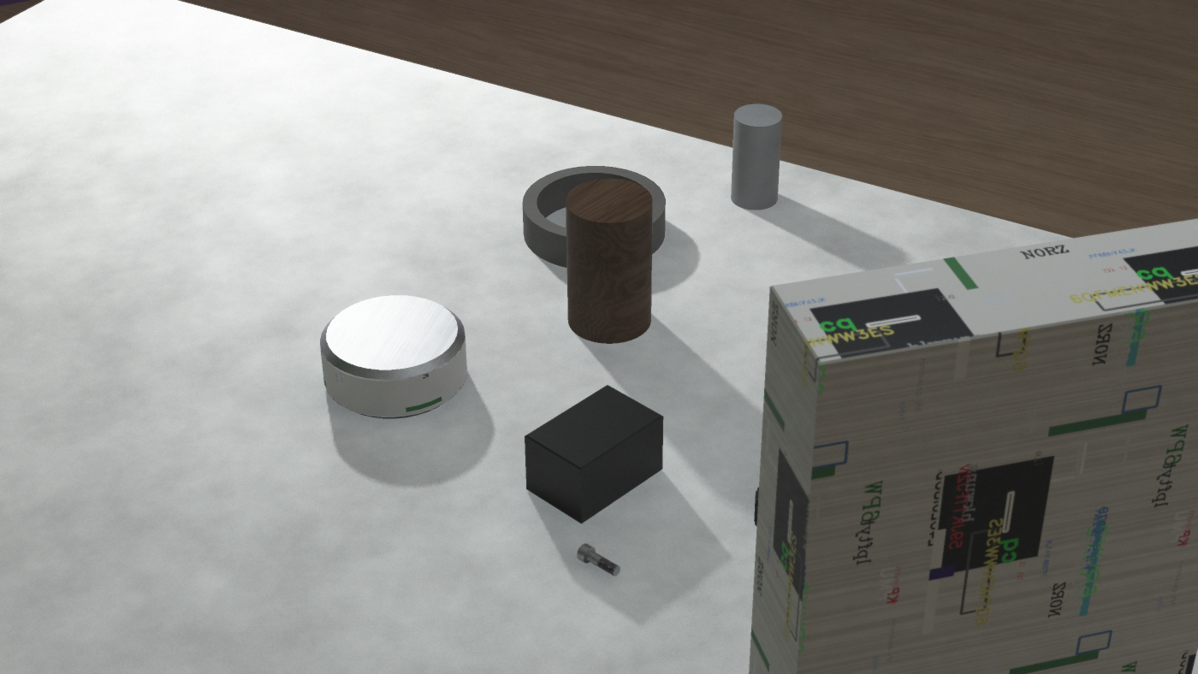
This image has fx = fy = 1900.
real distance point column 833, row 312 to the box at column 594, row 453 = 342 mm
the bolt at column 596, row 559 range from camera = 989 mm
distance camera to the cylinder at column 756, row 156 = 1268 mm
point column 483, row 166 depth (from camera) = 1343 mm
point column 405, row 467 distance from point column 591, row 537 = 121 mm
the box at column 594, row 453 observed depth = 1011 mm
Distance (the bolt at column 596, row 559, the cylinder at column 756, row 156) = 380 mm
